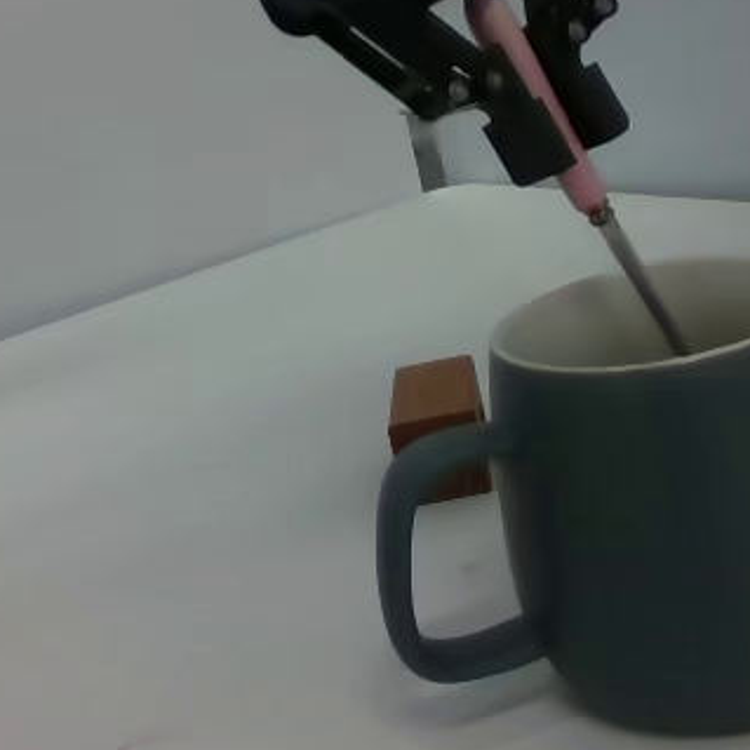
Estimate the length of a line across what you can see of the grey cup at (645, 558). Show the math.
Physical span ≈ 9.8 cm
Endpoints: (645, 316), (645, 727)
Apparent span = 727 - 316 = 411 px
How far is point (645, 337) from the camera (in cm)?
35.8
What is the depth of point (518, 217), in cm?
87.8
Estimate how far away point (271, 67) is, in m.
0.941
